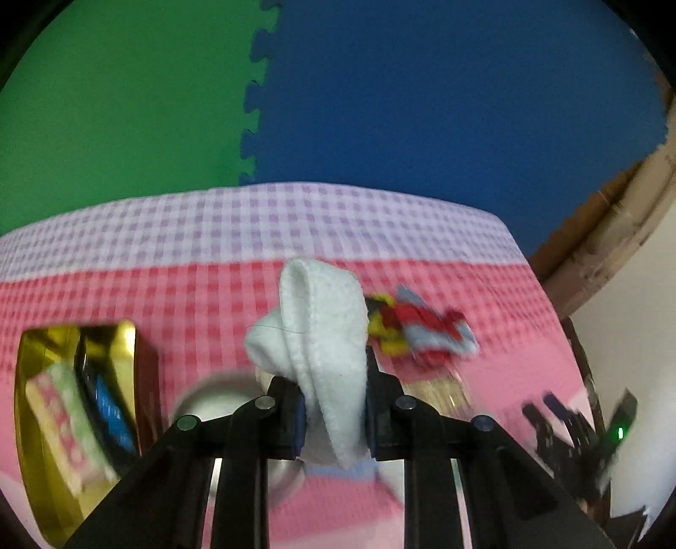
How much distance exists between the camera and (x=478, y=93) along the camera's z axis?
281 mm

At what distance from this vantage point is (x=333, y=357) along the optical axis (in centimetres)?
9.3

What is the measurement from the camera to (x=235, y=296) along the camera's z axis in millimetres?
259

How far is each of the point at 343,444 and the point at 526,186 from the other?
678 millimetres

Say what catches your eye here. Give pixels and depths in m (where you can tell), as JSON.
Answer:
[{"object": "gold tin", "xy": [30, 422]}, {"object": "pink checked tablecloth", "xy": [190, 296], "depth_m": 0.244}, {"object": "round metal bowl", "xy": [220, 395], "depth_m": 0.165}, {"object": "green-and-pink folded cloth", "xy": [64, 422]}, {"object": "white sock", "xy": [325, 338], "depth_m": 0.096}]

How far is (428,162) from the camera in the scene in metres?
0.395

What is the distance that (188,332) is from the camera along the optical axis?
0.732 feet

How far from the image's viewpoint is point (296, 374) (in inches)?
3.65

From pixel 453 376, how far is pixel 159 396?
11.71 inches

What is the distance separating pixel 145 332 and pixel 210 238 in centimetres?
13.9

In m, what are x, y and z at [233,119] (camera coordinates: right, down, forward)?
(-0.135, -0.221, 0.272)

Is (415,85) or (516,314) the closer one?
(415,85)

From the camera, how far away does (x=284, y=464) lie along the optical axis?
5.90 inches

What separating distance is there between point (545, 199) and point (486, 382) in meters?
0.605

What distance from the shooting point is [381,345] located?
25.7cm

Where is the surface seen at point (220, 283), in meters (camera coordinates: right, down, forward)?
(-0.124, -0.004, 0.262)

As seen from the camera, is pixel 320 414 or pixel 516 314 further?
pixel 516 314

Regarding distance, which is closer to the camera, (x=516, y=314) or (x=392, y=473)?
(x=392, y=473)
